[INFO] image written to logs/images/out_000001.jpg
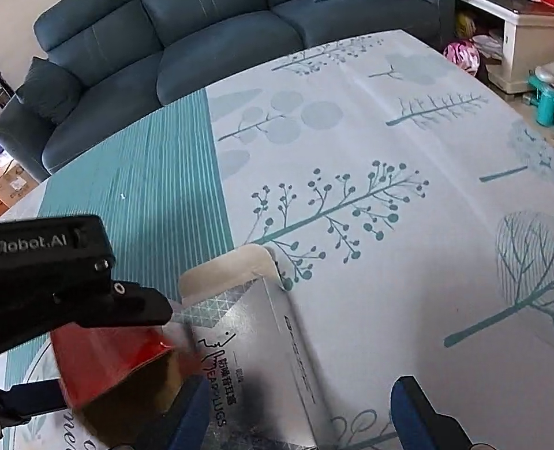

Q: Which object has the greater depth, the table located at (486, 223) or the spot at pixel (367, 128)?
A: spot at pixel (367, 128)
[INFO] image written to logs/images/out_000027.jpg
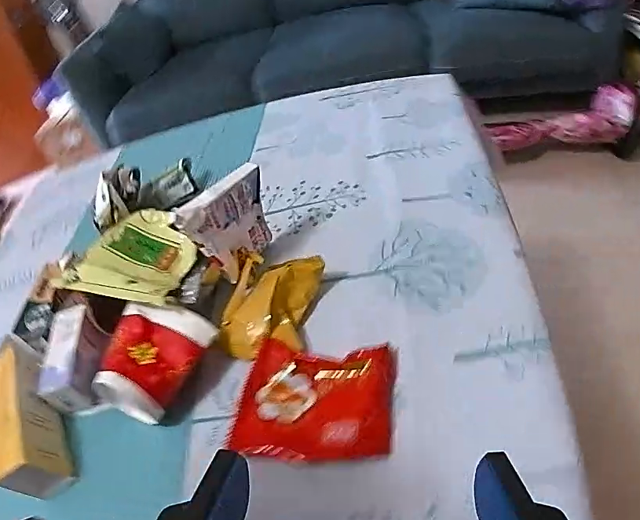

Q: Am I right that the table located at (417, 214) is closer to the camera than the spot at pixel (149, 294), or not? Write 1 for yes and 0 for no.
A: 0
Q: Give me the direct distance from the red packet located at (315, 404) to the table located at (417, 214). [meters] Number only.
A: 0.223
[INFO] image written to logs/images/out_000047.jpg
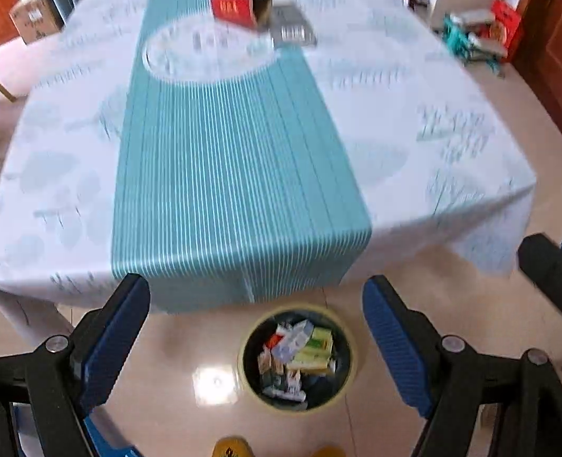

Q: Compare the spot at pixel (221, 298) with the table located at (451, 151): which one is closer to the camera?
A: table located at (451, 151)
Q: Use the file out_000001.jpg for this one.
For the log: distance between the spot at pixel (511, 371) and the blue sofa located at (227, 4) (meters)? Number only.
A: 2.079
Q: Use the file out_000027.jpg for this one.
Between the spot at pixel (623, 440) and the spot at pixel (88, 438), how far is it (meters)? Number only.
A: 1.081
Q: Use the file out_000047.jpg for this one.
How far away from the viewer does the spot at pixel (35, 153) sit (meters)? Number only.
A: 0.326
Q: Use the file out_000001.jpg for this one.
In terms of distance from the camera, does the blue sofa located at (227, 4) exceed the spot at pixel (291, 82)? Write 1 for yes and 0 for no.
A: 1
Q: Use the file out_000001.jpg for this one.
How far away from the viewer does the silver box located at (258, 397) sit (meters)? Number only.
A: 0.147
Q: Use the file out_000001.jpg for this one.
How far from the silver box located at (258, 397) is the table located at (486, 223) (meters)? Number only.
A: 0.169
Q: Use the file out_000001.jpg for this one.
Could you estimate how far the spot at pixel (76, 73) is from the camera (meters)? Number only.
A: 1.721
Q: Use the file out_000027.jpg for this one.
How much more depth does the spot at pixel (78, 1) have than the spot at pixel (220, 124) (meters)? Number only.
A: 1.682
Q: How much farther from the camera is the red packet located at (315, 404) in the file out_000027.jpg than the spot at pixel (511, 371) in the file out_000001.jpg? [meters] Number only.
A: 0.204
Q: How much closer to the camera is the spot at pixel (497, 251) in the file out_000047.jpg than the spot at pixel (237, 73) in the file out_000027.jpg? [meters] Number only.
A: 1.390
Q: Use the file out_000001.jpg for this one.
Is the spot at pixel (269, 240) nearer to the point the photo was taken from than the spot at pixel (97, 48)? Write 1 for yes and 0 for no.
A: 1
